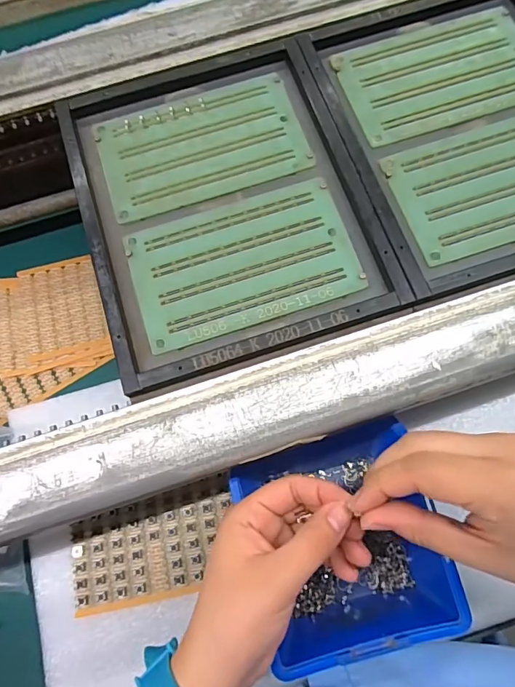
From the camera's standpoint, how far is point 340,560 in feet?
0.781

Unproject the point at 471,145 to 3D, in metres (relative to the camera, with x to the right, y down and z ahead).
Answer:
(0.146, -0.135, 0.303)

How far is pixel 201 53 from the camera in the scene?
328mm

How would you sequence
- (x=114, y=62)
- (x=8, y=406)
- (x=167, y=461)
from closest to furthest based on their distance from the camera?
(x=167, y=461) → (x=114, y=62) → (x=8, y=406)

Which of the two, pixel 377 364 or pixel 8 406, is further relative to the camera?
pixel 8 406

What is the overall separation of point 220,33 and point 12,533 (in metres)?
0.359

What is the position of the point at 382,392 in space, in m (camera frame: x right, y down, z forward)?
(0.071, 0.028, 0.250)

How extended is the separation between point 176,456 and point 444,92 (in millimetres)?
308

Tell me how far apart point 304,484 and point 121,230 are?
0.649ft

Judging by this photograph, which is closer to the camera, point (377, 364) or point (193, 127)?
point (377, 364)

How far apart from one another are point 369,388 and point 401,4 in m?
0.292

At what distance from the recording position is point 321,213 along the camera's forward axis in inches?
11.50

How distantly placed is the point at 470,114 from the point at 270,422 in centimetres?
25.3

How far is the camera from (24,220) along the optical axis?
1.282 ft

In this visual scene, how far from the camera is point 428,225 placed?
286 mm

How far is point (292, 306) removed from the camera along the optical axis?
0.274m

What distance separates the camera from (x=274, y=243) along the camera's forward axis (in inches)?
11.34

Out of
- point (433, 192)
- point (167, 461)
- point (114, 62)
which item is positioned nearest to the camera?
point (167, 461)

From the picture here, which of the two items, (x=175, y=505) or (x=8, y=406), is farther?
(x=8, y=406)

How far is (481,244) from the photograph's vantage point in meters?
0.281

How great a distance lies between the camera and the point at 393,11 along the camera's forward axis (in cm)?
32.9

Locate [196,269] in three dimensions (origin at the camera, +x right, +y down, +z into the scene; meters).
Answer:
(-0.039, -0.047, 0.285)

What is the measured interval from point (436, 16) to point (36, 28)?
0.380m
